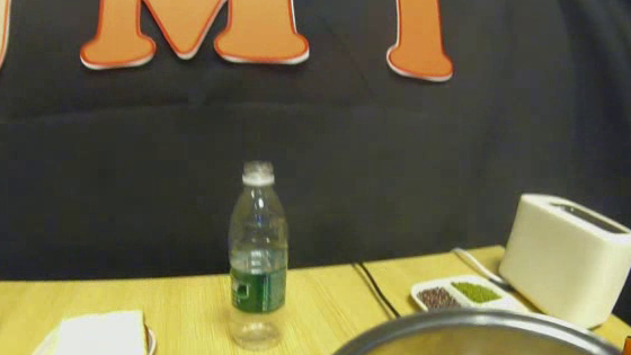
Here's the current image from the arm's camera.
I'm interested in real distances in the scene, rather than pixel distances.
1. What's the distance between pixel (278, 60) and pixel (394, 196)?
about 14.0 in
2. does pixel (394, 196) sit closer to the lens than pixel (321, 64) does
no
3. how far away is pixel (6, 53) from the camera in this shot
about 15.3 in
4. Along the viewing direction, how far away is pixel (350, 145)?
about 24.9 in
5. How far into the scene is pixel (241, 63), counting from the camera?
about 20.7 in
